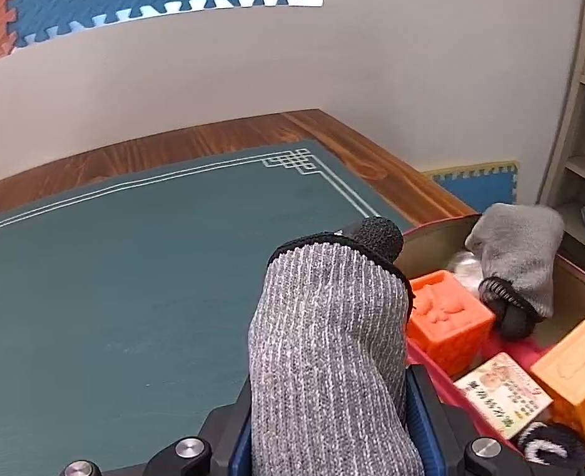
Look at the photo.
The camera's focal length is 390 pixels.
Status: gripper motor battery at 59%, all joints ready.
Prompt: is point <336, 202> closer than 90 cm to the camera
Reply YES or NO.
Response: YES.

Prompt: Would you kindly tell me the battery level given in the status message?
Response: The battery level is 59%.

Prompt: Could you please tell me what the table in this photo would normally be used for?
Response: A table is normally used as a flat surface to put things on.

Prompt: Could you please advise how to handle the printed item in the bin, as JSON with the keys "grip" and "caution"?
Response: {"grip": "gentle, on opposite sides", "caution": "avoid squeezing hard, as it might dent"}

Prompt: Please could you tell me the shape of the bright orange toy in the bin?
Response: Roughly a cube.

Prompt: the grey striped sock @ <333, 385> or the printed card box @ <502, 394> nearer to camera
Response: grey striped sock

